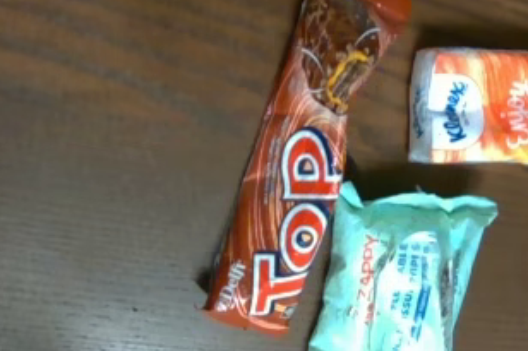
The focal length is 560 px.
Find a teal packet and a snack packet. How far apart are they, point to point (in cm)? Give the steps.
Teal packet: pixel (405, 237), depth ≈ 25.5 cm
Snack packet: pixel (492, 96), depth ≈ 24.7 cm
Offset across the image ≈ 7.3 cm
Depth offset = 25.5 - 24.7 = 0.8 cm
Straight-line distance = √(offset across the image² + depth offset²) = √(7.3² + 0.8²) = 7.3 cm
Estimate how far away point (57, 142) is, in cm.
24.6
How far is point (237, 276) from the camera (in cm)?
25.9
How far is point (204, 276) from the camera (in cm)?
27.5
